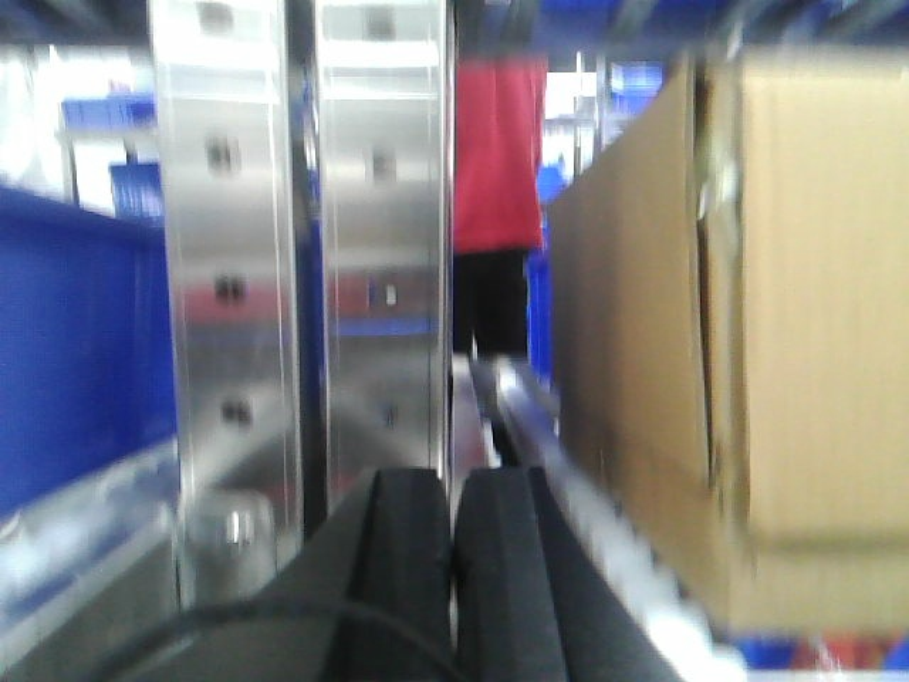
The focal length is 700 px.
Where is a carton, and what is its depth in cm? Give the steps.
Pixel: (730, 252)
Edge pixels: (728, 63), (728, 627)
Span in pixels = 627 − 63 = 564 px
Physical span ≈ 21.5 cm
Distance from the camera = focal length × physical span ÷ span in pixels = 700 × 21.5 ÷ 564 = 26.7 cm
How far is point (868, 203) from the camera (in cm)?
24.7
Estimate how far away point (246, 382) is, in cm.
27.9
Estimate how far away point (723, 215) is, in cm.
26.3
